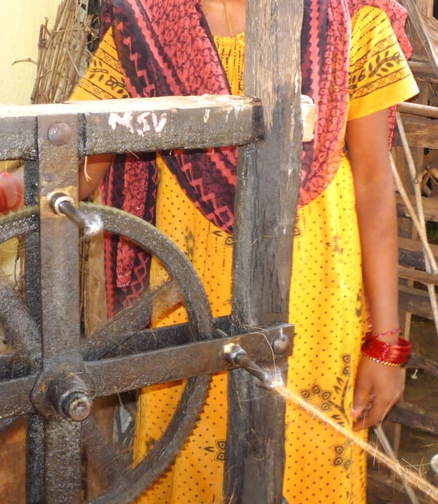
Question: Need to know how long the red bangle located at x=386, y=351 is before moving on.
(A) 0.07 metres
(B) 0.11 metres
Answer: (A) 0.07 metres

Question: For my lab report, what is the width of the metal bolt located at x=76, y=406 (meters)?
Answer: 0.03 metres.

